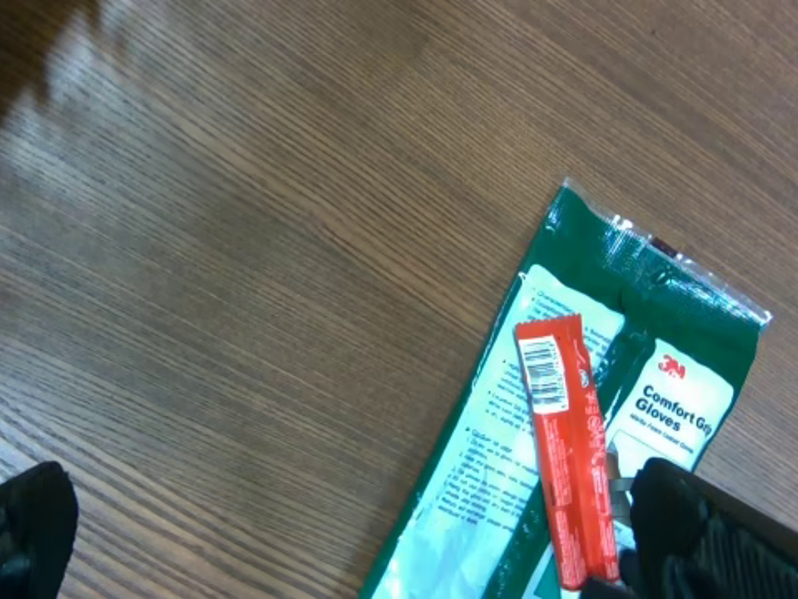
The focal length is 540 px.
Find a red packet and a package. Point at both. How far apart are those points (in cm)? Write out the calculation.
Red packet: at (552, 355), depth ≈ 24.0 cm
Package: at (672, 326), depth ≈ 26.1 cm
Gap in the image plane ≈ 6.7 cm
Depth gap = 26.1 - 24.0 = 2.1 cm
Straight-line distance = √(gap in the image plane² + depth gap²) = √(6.7² + 2.1²) = 7.0 cm
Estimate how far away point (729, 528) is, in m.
0.07
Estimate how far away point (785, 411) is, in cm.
28.5
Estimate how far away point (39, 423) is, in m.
0.21
